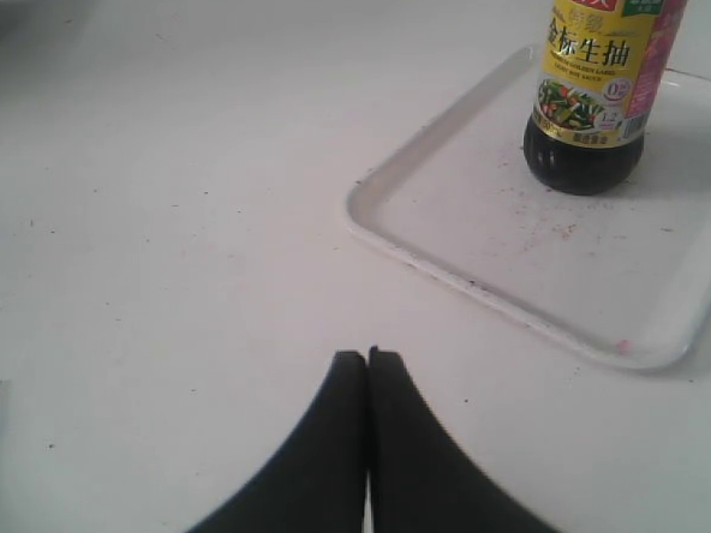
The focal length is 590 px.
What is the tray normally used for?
Holding or carrying items
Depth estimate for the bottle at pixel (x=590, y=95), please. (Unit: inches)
That's 11.6 in.
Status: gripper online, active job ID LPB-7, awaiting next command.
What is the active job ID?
The active job ID is LPB-7.
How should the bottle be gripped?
Firmly around its sides, kept upright
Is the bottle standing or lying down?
The bottle is standing upright.
